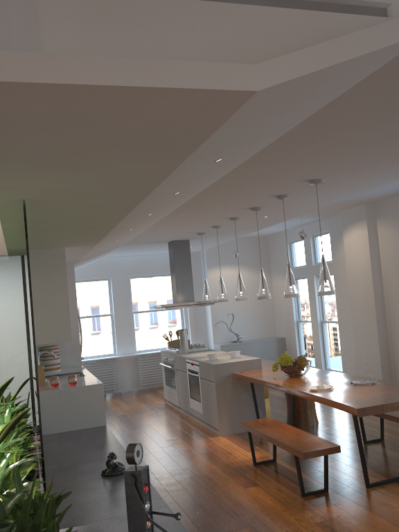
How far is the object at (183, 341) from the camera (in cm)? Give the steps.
Edge pixels: (181, 328), (185, 353)
True size ≈ 36.5 cm
Size in the image = sqrt((185 - 181)^2 + (353 - 328)^2) = 25 px
Focal length ≈ 610 px
Distance from the camera = focal length * true size / size in the image = 610 * 36.5 / 25 = 890.6 cm
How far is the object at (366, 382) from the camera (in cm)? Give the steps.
Edge pixels: (351, 382), (377, 382)
True size ≈ 23.6 cm
Size in the image = 377 - 351 = 26 px
Distance from the camera = focal length * true size / size in the image = 610 * 23.6 / 26 = 553.7 cm
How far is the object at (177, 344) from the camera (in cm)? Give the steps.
Edge pixels: (167, 344), (191, 343)
True size ≈ 37.9 cm
Size in the image = sqrt((191 - 167)^2 + (344 - 343)^2) = 24 px
Distance from the camera = focal length * true size / size in the image = 610 * 37.9 / 24 = 963.3 cm
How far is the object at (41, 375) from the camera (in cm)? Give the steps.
Edge pixels: (40, 364), (42, 387)
True size ≈ 25.5 cm
Size in the image = sqrt((42 - 40)^2 + (387 - 364)^2) = 23 px
Distance from the camera = focal length * true size / size in the image = 610 * 25.5 / 23 = 676.3 cm
